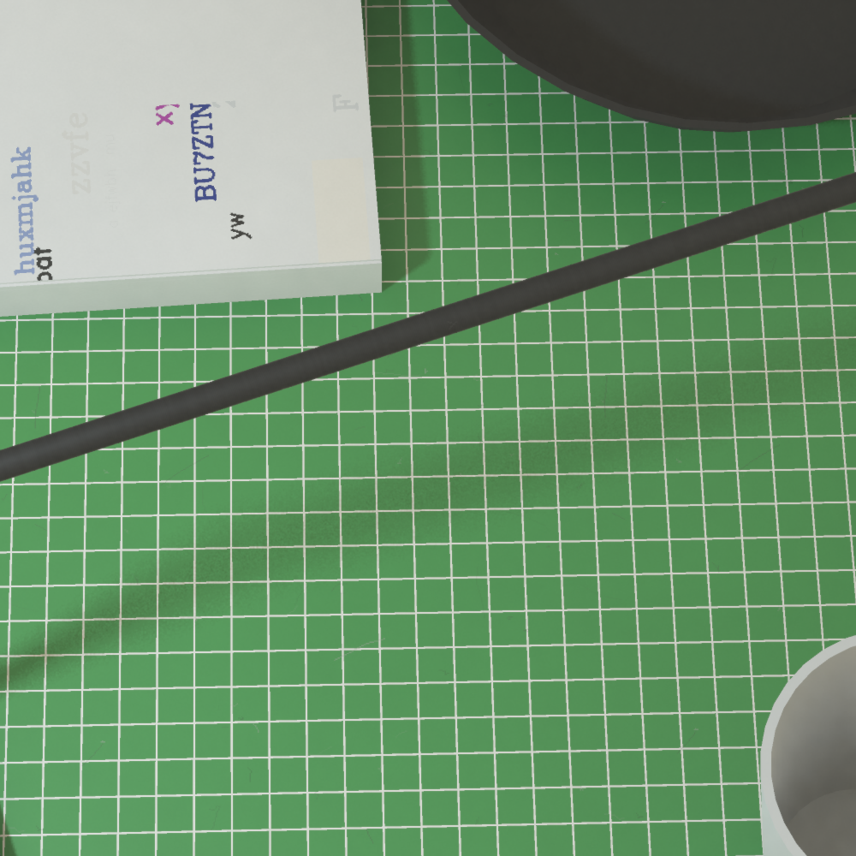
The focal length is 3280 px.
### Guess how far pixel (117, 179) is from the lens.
Maybe 109.9 centimeters.

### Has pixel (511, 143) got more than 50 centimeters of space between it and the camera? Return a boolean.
true

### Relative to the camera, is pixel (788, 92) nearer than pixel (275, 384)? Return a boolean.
false

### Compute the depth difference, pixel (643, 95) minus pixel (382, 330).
By about 22.8 centimeters.

